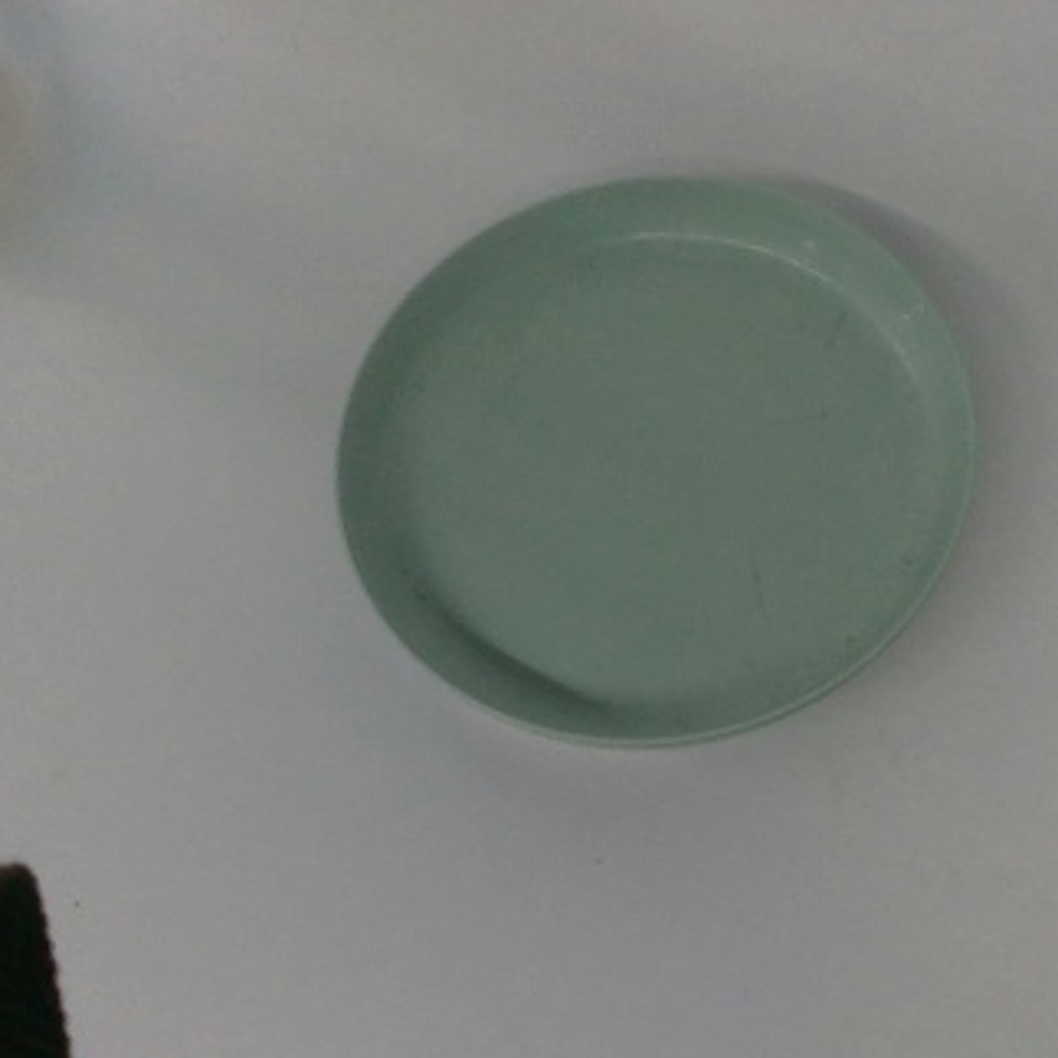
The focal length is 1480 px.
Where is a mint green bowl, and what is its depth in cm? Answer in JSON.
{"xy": [656, 443], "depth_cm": 44.3}
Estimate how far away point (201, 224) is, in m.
0.498
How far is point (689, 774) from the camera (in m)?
0.407
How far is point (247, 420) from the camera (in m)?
0.467
